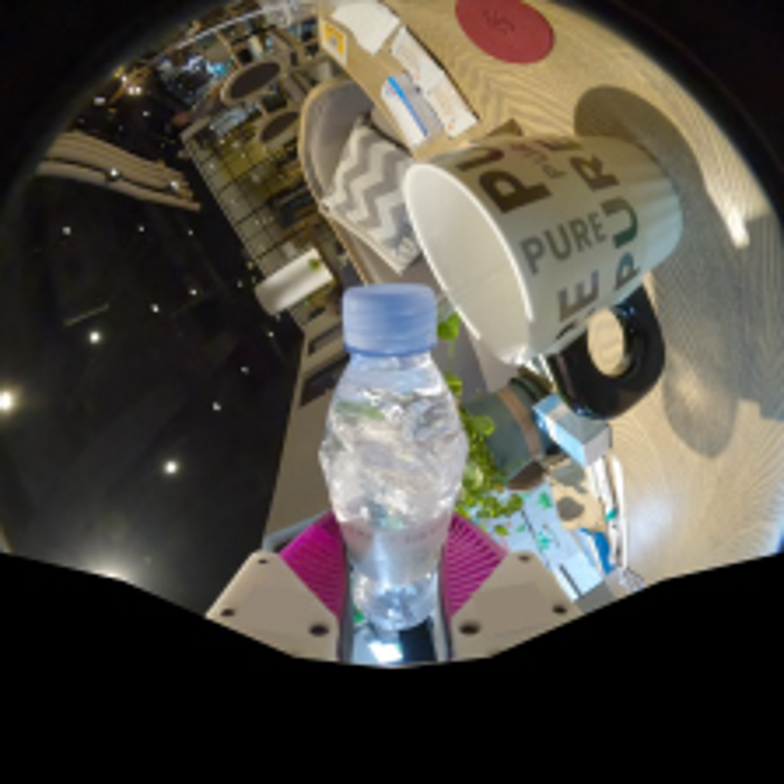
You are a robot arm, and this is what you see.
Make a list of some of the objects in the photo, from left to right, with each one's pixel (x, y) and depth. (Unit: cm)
1. gray zigzag pillow: [365, 190], 90.0 cm
2. green potted plant: [505, 442], 39.7 cm
3. white mug: [526, 236], 6.8 cm
4. small light blue box: [586, 439], 27.4 cm

